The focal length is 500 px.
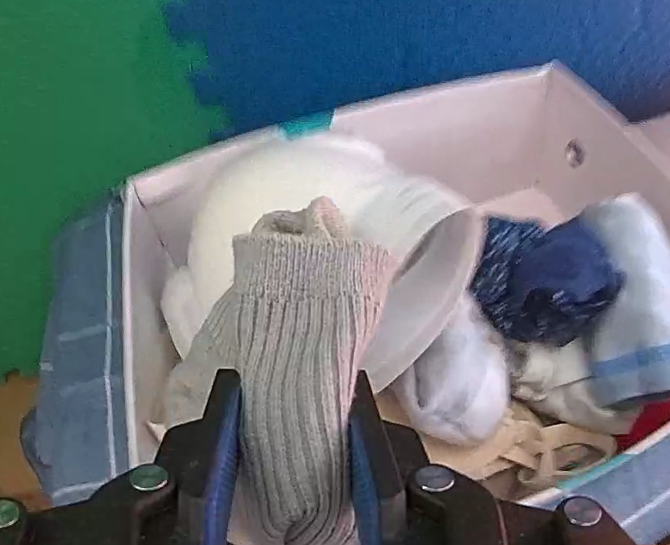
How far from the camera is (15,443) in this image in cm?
54.5

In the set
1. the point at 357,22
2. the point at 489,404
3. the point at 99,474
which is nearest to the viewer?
the point at 489,404

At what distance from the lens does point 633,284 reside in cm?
19.1

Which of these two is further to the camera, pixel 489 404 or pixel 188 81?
pixel 188 81

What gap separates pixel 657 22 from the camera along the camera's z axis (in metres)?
0.428

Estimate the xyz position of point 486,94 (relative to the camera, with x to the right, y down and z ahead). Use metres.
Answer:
(0.103, -0.117, 0.303)

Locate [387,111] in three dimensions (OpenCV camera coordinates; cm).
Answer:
(3.3, -9.9, 29.3)

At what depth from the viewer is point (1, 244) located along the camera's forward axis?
18.00 inches

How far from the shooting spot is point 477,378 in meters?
0.181

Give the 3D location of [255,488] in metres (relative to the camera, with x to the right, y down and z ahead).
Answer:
(-0.016, 0.046, 0.096)

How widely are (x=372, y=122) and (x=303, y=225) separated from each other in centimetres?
19.1

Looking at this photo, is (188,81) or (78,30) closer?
(78,30)

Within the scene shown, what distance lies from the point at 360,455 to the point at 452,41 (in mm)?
433

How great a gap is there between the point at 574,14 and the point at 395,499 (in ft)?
1.685

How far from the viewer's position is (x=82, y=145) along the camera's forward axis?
41.2 centimetres

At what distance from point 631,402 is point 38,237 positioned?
1.785ft

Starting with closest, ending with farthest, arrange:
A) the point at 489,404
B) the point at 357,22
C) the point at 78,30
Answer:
the point at 489,404 < the point at 78,30 < the point at 357,22

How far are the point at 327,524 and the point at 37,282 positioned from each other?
1.776 feet

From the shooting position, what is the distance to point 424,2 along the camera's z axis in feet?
1.264

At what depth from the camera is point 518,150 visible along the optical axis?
13.90 inches

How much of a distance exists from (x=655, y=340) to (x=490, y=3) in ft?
1.160

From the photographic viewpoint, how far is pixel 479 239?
16.2 cm
